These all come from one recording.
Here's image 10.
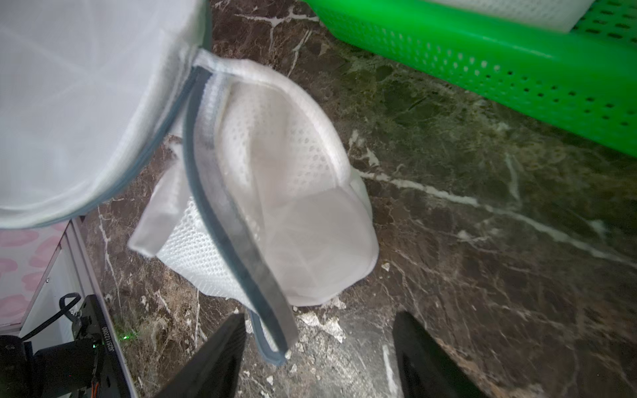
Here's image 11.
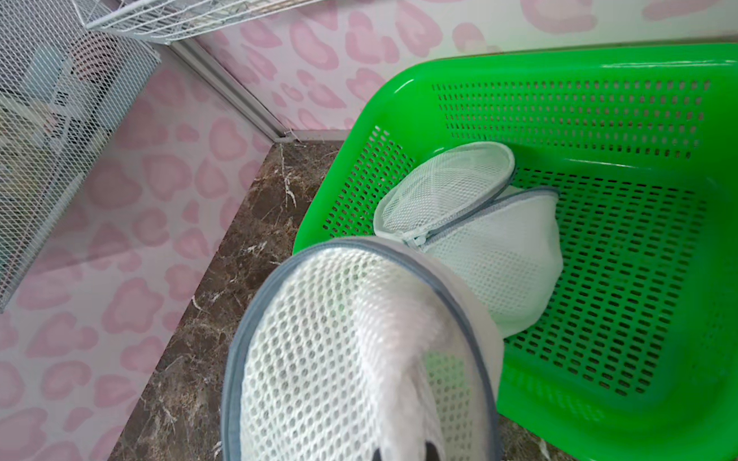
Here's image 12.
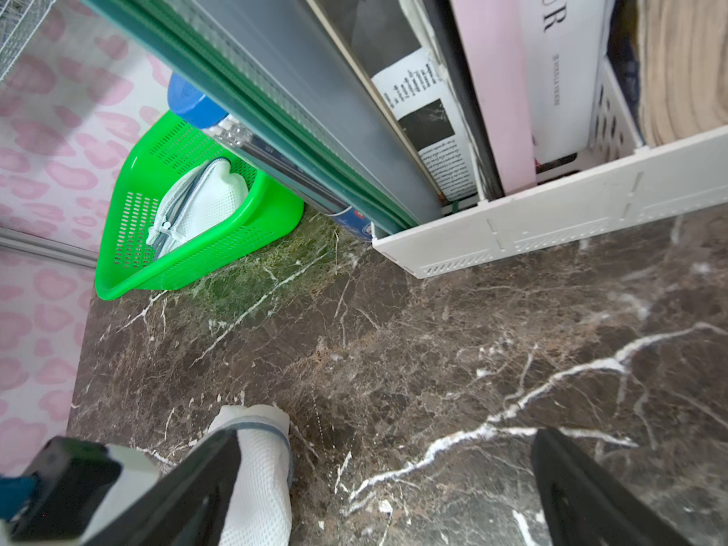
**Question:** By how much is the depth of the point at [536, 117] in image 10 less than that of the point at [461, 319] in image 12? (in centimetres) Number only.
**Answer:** 11.4

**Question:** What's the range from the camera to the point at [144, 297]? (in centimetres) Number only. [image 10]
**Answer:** 33.5

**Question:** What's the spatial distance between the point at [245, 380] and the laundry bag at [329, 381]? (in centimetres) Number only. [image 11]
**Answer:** 3.3

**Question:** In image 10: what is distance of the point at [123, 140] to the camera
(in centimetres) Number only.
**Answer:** 8.3

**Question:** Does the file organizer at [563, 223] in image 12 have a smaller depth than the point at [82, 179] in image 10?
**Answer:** no

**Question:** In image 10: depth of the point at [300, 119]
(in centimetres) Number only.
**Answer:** 9.4

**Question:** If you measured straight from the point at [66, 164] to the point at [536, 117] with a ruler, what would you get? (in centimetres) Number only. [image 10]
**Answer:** 26.4

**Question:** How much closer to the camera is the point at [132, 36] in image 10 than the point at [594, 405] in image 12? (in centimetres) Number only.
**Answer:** 10.8

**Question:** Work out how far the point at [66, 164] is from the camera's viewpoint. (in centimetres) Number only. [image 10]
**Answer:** 9.1

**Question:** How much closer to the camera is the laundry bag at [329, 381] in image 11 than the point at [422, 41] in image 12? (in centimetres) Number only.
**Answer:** 2.0

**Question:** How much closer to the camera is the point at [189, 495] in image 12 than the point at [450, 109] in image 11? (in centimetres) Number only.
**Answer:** 35.4

